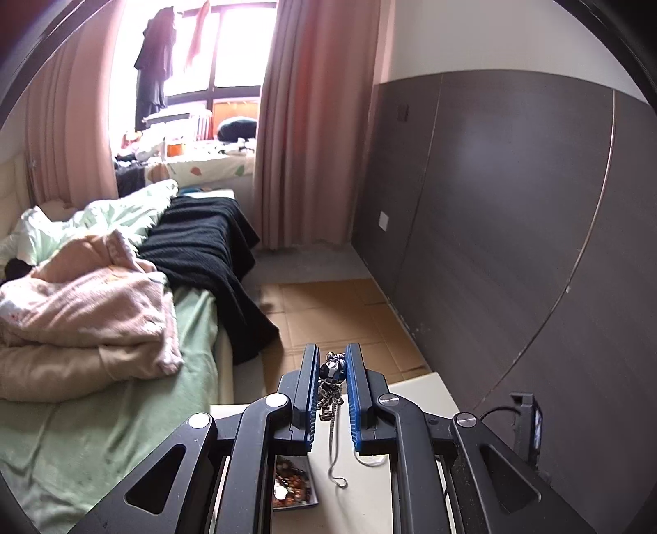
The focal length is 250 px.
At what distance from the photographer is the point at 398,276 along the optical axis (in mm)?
1224

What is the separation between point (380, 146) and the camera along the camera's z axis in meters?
1.264

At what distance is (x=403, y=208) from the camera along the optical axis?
3.709ft

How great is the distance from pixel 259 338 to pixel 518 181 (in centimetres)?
102.4

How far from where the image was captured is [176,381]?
0.383 metres

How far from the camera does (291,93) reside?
3.442 feet

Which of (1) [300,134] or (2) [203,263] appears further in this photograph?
(1) [300,134]

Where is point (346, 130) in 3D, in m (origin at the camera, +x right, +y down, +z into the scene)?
(0.092, -0.899, 1.260)

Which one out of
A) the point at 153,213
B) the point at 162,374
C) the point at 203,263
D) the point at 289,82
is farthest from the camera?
the point at 289,82

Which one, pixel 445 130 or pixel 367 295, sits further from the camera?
pixel 367 295

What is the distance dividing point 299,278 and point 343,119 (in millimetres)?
967

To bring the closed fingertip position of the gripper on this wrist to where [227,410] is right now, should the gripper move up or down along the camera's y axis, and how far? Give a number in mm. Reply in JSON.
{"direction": "down", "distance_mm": 171}

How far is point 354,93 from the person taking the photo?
113.2 centimetres

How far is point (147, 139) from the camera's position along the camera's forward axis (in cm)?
153.3

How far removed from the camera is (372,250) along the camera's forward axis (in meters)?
1.500

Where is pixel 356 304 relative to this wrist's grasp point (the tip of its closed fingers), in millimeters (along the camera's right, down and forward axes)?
(133, 64, 1168)

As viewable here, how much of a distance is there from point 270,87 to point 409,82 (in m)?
0.711

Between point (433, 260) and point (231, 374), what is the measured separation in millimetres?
854

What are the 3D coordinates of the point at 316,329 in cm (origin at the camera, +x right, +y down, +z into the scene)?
(-6.1, 19.8, 112.7)

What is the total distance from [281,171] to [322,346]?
0.986 meters

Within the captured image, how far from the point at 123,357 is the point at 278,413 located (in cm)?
44.1

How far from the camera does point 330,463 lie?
30.9 centimetres

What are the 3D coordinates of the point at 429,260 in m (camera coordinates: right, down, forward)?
(0.406, -0.103, 0.980)

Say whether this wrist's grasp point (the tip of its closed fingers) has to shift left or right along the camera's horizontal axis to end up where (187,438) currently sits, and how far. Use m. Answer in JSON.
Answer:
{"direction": "left", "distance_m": 0.042}

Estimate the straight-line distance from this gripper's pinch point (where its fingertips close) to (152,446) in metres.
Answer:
0.383

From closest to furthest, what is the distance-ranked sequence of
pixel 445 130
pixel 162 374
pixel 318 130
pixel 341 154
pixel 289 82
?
pixel 162 374 < pixel 445 130 < pixel 289 82 < pixel 318 130 < pixel 341 154

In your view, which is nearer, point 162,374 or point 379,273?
point 162,374
